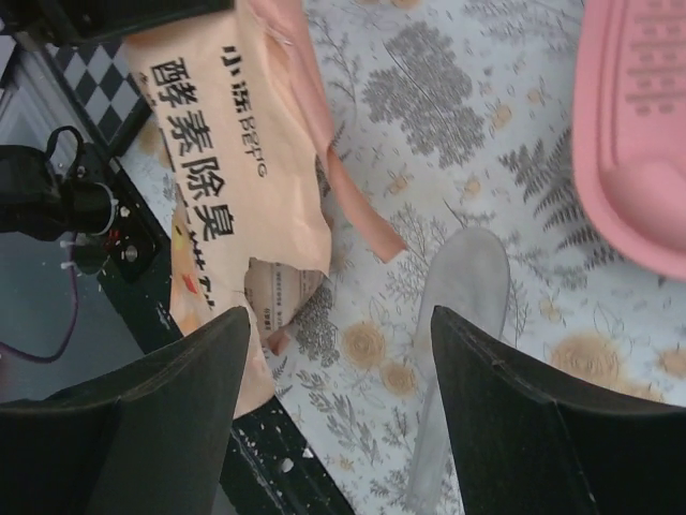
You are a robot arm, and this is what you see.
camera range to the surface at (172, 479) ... 9 cm
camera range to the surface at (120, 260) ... 52 cm
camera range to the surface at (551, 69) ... 31 cm
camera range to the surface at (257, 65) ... 20 cm
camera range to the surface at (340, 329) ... 39 cm
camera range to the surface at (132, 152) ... 51 cm
